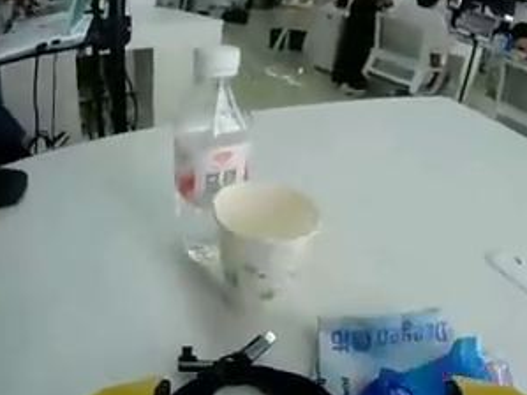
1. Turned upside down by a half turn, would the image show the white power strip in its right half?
no
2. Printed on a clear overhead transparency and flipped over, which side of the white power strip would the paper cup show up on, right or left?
right
